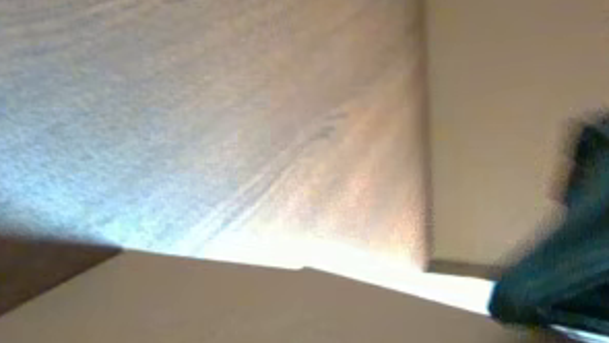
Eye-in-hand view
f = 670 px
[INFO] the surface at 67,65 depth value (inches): 11.9
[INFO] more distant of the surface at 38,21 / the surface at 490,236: surface at 490,236
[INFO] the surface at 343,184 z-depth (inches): 26.3
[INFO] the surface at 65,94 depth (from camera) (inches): 11.9
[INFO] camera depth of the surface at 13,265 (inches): 11.0
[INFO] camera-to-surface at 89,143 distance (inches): 12.6
